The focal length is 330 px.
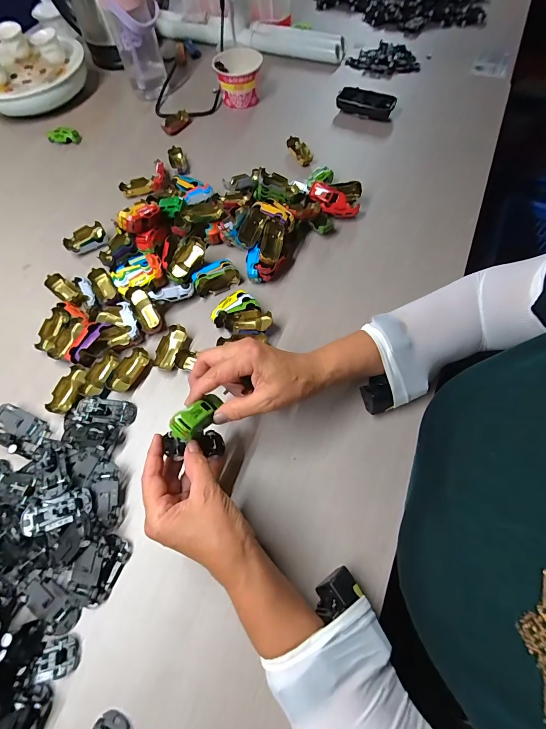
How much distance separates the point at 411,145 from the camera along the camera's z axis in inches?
23.41

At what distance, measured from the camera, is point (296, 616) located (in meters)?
0.264

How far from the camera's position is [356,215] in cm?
51.9

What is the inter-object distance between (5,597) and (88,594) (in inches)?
3.10

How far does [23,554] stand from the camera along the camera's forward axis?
0.334 meters

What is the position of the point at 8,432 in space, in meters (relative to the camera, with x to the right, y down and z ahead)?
(-0.317, 0.081, 0.394)

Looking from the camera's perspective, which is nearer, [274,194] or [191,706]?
[191,706]

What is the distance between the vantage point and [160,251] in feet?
1.637

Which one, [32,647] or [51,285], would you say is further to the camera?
[51,285]

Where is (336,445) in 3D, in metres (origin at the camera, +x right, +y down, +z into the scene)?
(0.074, 0.095, 0.382)

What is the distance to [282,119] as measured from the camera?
58.9cm

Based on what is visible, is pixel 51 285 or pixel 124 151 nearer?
pixel 51 285

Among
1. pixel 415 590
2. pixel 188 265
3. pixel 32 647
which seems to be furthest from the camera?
pixel 188 265

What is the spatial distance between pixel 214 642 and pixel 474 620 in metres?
0.264

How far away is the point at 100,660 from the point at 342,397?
35.5 cm

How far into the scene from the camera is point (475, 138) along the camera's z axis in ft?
1.933

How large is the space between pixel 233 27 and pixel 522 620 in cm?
100.5

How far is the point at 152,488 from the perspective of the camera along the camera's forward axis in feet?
0.961

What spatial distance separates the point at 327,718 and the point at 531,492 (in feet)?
0.722

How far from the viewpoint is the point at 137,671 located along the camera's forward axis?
1.007ft

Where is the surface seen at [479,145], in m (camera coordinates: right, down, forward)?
(0.374, -0.397, 0.595)

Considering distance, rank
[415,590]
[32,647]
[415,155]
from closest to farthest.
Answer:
[415,590] → [32,647] → [415,155]

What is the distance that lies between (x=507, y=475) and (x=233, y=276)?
1.316ft
